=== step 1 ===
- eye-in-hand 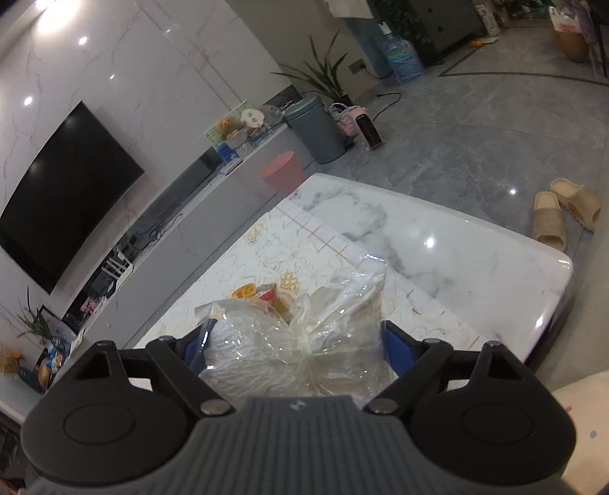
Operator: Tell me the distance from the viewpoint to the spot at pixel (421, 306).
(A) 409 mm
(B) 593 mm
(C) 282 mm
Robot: C
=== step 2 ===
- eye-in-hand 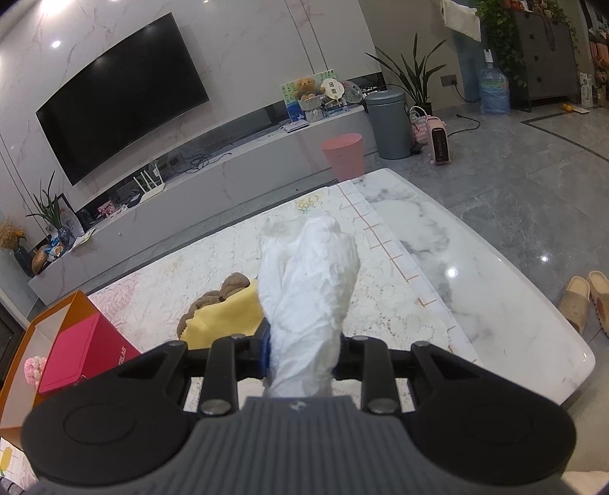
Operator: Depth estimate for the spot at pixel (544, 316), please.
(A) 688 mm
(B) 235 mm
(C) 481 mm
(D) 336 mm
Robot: B
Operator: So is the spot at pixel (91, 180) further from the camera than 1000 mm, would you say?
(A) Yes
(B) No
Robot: A
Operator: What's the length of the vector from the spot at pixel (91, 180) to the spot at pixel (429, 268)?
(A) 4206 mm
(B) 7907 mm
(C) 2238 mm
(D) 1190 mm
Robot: C
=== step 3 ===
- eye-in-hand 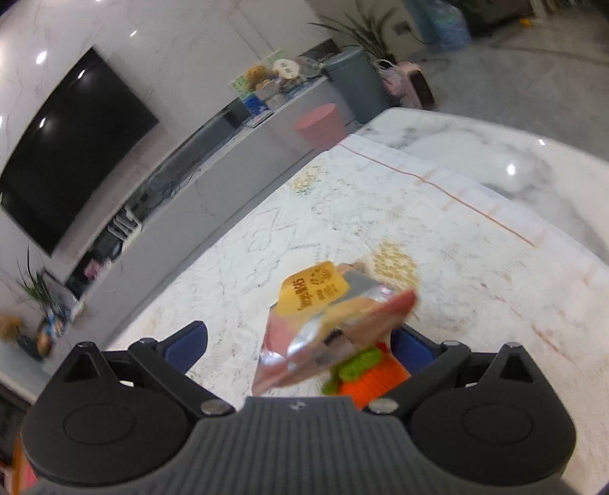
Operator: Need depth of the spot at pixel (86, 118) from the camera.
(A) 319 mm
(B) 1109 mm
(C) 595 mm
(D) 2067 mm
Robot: B
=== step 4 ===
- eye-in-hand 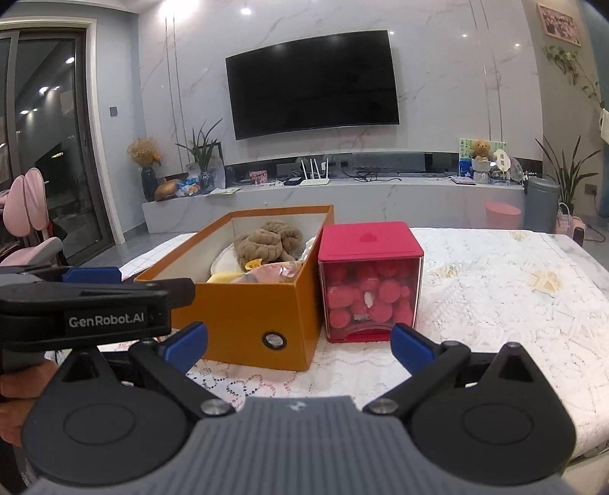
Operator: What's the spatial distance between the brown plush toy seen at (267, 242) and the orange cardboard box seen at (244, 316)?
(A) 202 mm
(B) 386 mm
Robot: A
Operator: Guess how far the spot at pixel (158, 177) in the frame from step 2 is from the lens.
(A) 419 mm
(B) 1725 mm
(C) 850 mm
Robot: B
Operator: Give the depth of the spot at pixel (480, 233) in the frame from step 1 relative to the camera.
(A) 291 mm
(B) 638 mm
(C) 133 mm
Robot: A
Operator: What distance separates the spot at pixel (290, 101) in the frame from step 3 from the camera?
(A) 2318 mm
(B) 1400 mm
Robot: B
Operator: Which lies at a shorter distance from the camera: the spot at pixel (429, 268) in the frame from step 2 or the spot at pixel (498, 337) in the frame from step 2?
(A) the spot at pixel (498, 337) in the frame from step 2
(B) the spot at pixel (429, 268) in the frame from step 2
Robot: A
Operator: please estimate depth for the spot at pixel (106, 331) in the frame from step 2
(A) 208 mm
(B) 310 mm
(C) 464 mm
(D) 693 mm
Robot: B
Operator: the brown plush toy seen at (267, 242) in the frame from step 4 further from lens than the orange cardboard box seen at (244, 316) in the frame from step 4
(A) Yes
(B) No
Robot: A
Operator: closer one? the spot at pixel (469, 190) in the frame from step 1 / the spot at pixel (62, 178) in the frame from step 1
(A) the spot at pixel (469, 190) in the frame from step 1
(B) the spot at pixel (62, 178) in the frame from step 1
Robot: A
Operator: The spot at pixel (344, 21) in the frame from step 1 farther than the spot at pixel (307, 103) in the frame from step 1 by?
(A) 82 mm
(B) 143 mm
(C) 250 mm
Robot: C
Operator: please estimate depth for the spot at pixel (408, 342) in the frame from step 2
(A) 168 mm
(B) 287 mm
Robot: B
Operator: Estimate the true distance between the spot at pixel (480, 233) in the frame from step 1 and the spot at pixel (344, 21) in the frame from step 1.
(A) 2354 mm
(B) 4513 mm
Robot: A
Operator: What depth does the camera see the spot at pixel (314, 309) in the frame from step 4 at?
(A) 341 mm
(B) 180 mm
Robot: A
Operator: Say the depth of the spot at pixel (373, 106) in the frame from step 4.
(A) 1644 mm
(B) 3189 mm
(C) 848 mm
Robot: A
